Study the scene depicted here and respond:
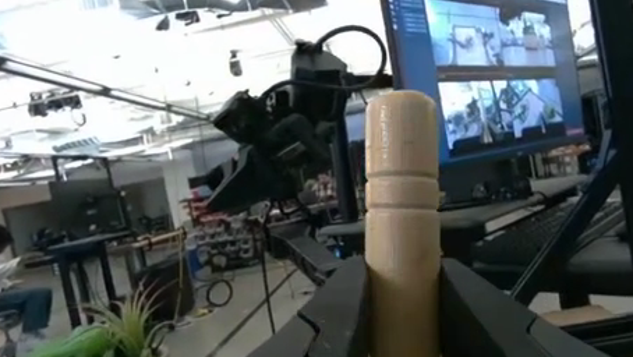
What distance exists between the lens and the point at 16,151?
17.049ft

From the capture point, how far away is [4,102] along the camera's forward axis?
5.057 m

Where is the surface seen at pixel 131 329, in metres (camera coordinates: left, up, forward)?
(0.178, -0.148, 0.451)

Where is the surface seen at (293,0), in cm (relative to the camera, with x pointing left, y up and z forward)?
(18.1, 148.3, 387.5)

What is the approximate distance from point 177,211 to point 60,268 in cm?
181.8

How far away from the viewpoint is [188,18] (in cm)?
385.9

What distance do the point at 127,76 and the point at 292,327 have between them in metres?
5.410

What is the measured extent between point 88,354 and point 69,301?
3890 millimetres

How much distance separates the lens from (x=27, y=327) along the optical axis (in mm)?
3792

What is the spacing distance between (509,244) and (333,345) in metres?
0.746

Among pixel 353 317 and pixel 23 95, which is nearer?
pixel 353 317

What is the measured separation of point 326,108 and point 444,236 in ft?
1.386

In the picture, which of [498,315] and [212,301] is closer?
[498,315]

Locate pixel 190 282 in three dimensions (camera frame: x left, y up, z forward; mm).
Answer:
(1238, -1034, 4574)

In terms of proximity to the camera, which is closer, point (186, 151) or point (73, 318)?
point (73, 318)

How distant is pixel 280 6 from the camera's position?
12.892 feet

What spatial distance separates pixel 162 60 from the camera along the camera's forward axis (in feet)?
16.396

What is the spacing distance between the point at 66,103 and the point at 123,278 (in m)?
2.156

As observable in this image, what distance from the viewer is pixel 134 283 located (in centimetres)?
422.0

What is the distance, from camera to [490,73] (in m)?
0.984

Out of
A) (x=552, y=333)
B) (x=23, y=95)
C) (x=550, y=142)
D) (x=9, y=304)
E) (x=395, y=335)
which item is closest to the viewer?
(x=552, y=333)

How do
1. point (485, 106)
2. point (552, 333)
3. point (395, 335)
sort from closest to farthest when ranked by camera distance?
point (552, 333), point (395, 335), point (485, 106)

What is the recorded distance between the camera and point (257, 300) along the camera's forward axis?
14.315 feet
